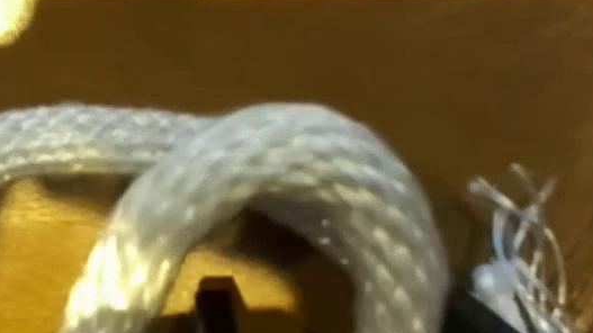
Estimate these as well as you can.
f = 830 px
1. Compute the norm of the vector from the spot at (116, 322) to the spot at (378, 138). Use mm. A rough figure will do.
roughly 66 millimetres
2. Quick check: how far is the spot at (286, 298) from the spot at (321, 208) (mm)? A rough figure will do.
It comes to 25 millimetres.
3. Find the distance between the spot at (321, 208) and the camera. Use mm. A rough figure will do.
Approximately 160 millimetres.
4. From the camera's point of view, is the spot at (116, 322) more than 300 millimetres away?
No.
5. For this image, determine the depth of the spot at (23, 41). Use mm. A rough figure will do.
I'd estimate 172 millimetres.
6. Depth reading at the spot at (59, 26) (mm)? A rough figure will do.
The depth is 173 millimetres.
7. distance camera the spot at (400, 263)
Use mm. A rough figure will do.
Somewhere near 158 millimetres.
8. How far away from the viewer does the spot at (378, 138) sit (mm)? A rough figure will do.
177 millimetres or so.
